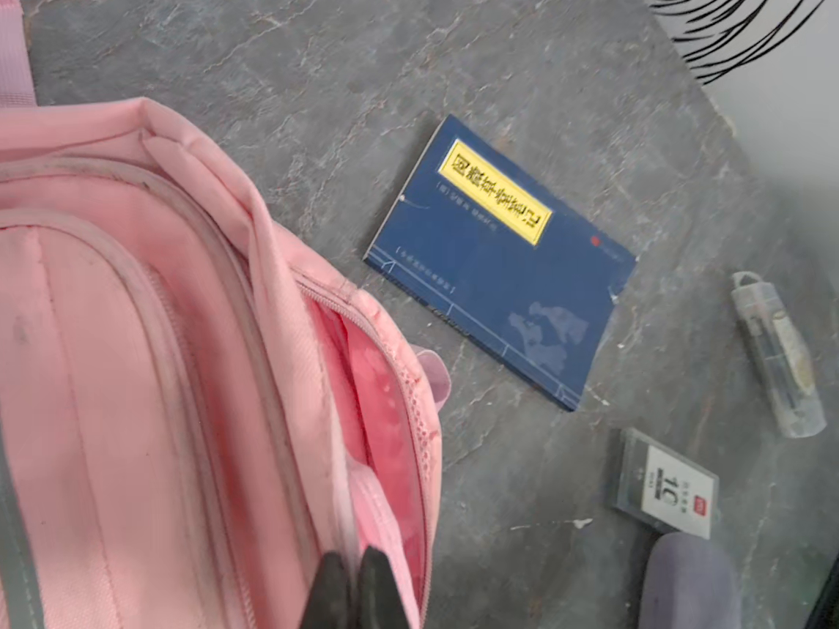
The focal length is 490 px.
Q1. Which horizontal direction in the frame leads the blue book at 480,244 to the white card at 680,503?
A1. right

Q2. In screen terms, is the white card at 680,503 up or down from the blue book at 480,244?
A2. down

